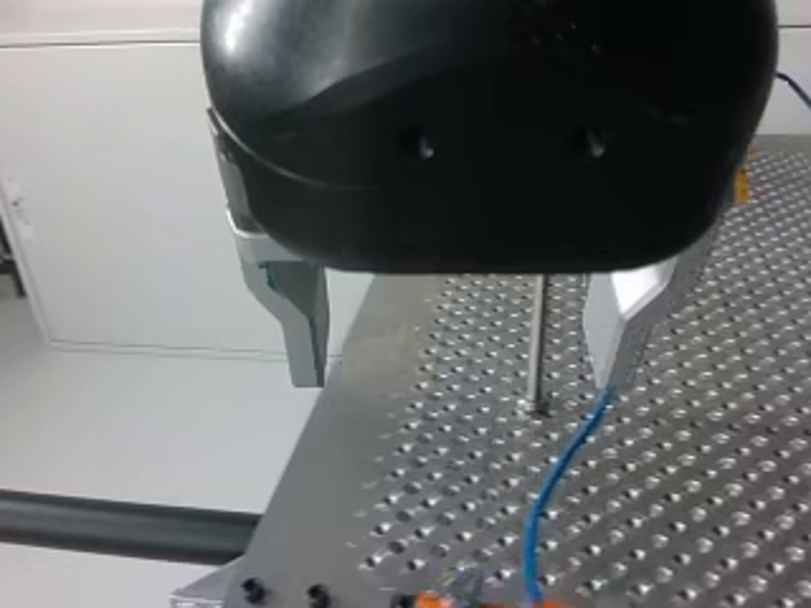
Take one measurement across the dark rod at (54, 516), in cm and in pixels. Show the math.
Real size ≈ 2.8 cm
Opposite edges: (52, 547), (57, 496)
Apparent size = √((57 − 52)² + (547 − 496)²) = 51 px
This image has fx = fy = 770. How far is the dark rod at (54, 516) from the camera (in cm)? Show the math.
Distance = focal length × real size / apparent size = 770 × 2.8 / 51 = 42.3 cm
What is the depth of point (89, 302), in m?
1.743
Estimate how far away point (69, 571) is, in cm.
127.4
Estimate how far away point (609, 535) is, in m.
0.372
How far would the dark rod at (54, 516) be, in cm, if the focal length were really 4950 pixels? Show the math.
Distance = focal length × real size / apparent size = 4950 × 2.8 / 51 = 271.8 cm
